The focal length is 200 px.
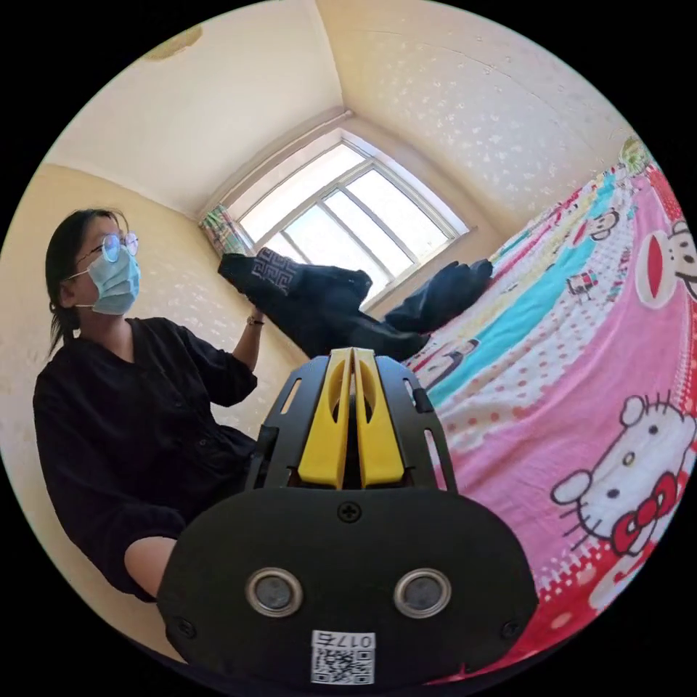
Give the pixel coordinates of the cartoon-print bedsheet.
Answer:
(580, 377)

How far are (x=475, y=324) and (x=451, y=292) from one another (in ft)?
0.79

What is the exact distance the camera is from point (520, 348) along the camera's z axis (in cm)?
19.0

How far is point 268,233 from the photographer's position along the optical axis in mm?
2008

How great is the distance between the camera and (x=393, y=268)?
6.098 ft

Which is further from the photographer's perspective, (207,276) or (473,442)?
(207,276)

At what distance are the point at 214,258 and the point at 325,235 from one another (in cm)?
121.2

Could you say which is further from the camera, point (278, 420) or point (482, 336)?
point (482, 336)

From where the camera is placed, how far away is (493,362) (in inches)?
8.36

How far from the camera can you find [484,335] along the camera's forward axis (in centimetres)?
29.9

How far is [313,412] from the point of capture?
3.14 inches

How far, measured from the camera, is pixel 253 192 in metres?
1.86

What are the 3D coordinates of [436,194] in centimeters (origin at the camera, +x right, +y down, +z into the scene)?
(86.9, -155.9, 149.6)

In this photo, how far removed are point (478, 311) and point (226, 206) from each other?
9.314 feet

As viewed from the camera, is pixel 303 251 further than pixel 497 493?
Yes

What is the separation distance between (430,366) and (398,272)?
1.75 metres

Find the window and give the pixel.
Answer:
[341, 218]

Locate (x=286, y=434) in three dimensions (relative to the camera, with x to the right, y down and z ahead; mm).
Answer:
(-23, 29, 71)

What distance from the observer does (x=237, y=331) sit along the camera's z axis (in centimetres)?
140.2
